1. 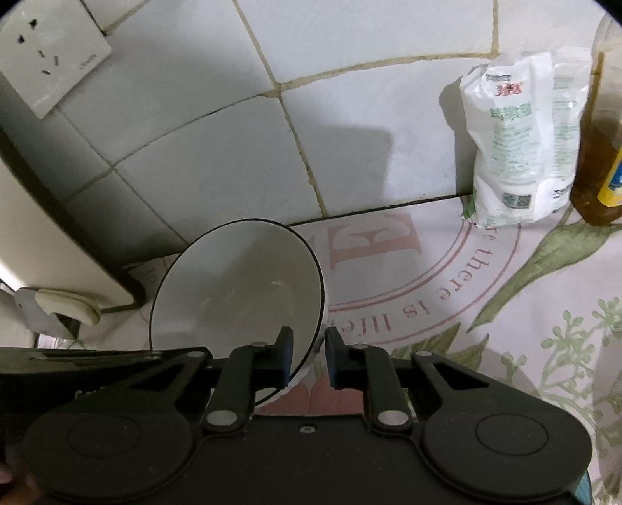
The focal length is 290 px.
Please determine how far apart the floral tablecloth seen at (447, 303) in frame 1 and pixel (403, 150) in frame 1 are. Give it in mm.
121 millimetres
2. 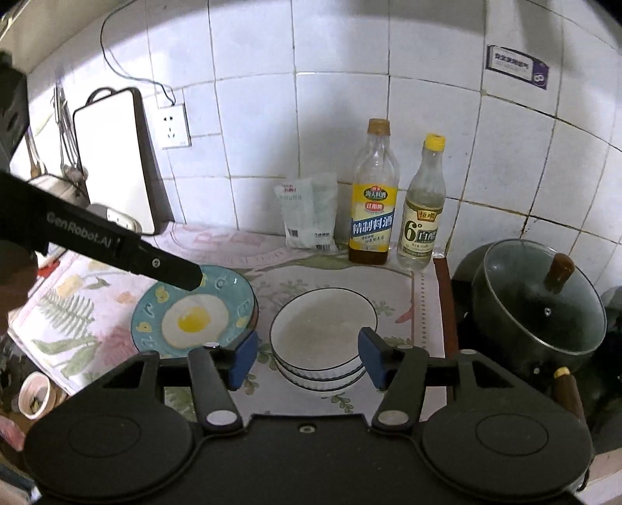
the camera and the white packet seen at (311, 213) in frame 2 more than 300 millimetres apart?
yes
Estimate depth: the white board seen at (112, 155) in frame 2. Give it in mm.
554 millimetres
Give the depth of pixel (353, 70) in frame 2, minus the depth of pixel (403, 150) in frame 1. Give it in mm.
177 millimetres
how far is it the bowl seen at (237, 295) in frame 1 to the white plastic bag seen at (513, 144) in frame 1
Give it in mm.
209 millimetres
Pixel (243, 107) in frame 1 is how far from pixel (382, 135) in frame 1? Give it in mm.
101 millimetres
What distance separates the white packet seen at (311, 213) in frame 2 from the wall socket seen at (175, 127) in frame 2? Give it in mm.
344 millimetres
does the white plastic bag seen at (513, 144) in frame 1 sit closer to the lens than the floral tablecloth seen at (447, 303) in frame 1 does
yes
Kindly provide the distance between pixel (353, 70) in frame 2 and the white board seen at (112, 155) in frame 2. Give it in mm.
583 millimetres
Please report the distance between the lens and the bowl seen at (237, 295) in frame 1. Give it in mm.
187 millimetres
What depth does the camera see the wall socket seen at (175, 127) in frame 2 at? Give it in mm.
509 millimetres
